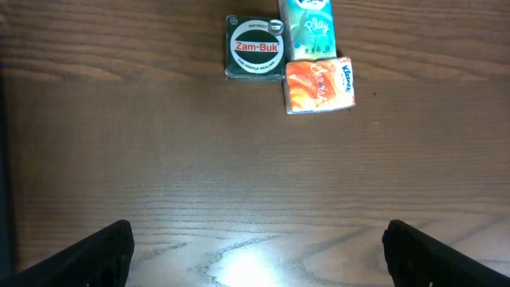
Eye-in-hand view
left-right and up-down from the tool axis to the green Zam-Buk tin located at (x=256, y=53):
Left by 0.1 centimeters, then up by 3.9 centimeters
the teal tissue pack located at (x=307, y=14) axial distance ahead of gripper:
22.9 centimeters
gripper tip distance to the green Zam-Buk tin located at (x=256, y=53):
21.7 centimeters
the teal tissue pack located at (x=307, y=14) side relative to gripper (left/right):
Right
